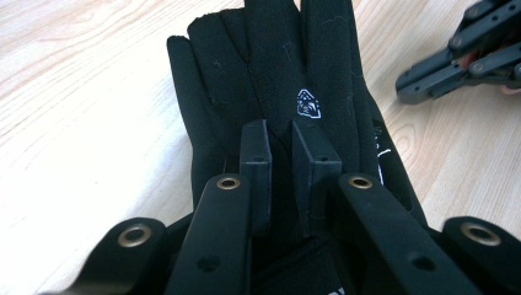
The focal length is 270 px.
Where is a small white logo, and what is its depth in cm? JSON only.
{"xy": [309, 107], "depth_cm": 11.1}
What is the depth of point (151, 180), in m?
0.162
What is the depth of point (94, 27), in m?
0.193
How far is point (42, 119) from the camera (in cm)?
16.3
